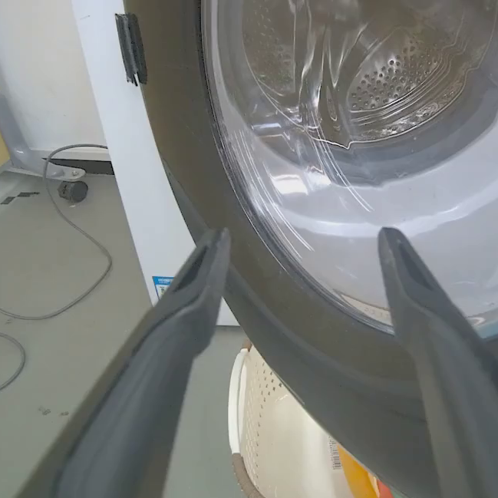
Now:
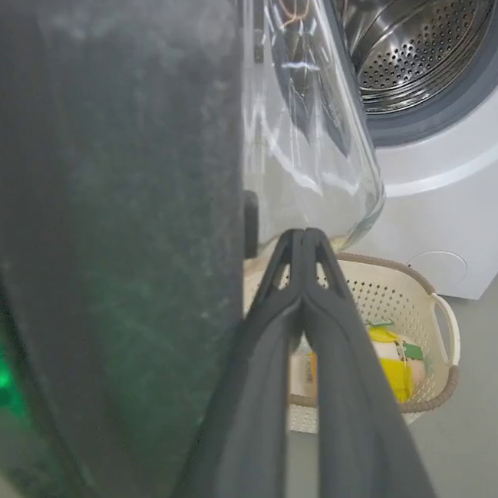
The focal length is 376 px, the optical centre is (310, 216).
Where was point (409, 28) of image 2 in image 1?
[391, 45]
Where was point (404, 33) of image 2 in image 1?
[387, 50]
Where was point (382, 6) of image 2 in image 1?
[363, 25]
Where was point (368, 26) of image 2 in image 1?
[352, 46]
